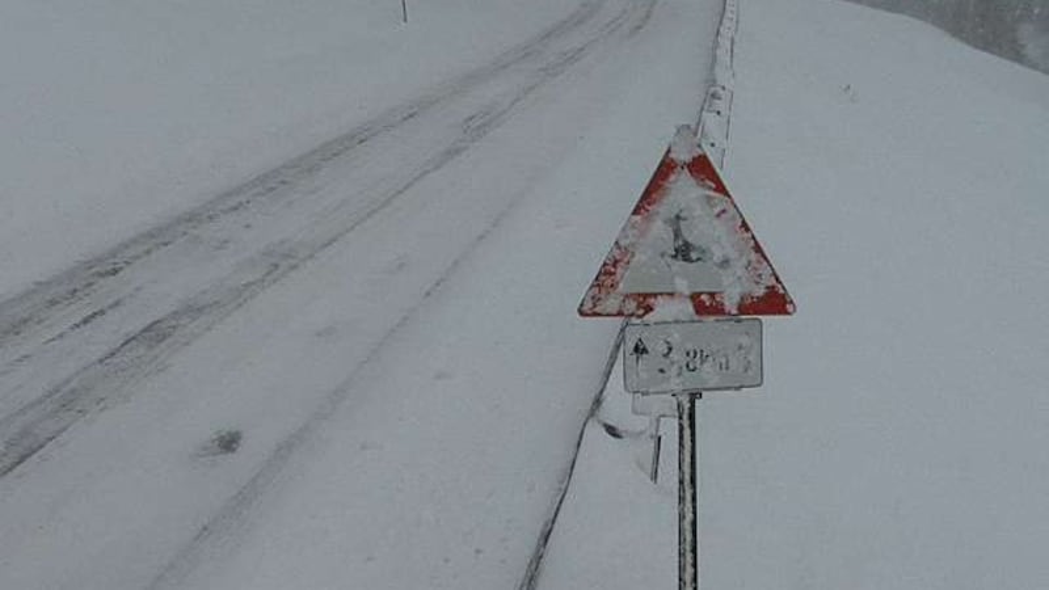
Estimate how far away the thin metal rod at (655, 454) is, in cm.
500.0
